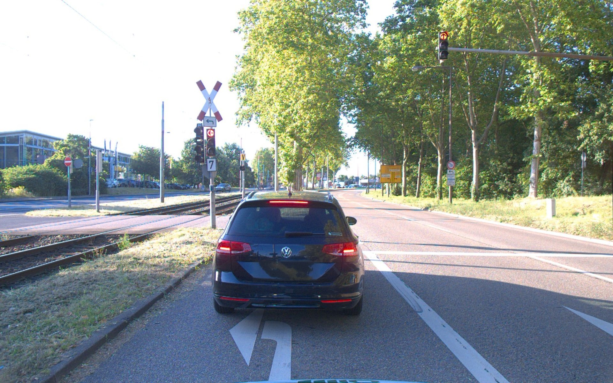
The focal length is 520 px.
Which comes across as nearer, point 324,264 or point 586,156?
point 324,264

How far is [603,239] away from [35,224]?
68.0 ft

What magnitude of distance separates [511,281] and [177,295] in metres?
5.44

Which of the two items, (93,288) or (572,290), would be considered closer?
(93,288)

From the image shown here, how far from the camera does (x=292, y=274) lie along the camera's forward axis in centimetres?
543

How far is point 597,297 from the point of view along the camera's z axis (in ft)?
24.5

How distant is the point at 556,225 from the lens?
19.5 metres

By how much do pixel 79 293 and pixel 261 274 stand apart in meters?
2.83

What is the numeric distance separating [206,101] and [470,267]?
9.61 meters

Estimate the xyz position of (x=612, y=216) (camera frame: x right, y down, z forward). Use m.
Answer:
(10.04, 0.89, 17.17)

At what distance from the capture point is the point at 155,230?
685 inches

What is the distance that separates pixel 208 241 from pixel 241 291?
7.69 metres

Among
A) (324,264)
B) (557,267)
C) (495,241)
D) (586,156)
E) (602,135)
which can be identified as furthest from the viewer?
(586,156)

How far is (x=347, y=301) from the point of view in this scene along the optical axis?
541cm

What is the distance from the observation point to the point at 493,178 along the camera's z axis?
175 feet

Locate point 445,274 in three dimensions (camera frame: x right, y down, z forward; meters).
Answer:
(2.38, 1.47, 9.15)

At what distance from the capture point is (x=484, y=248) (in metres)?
13.5

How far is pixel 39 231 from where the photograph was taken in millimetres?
17112

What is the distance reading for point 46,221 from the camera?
2206 cm

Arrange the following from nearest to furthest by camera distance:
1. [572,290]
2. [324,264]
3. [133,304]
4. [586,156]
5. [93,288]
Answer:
[324,264]
[133,304]
[93,288]
[572,290]
[586,156]

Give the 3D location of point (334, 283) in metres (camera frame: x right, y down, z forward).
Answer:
(0.24, 0.96, 5.47)

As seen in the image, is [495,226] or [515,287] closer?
[515,287]

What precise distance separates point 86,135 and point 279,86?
4767cm
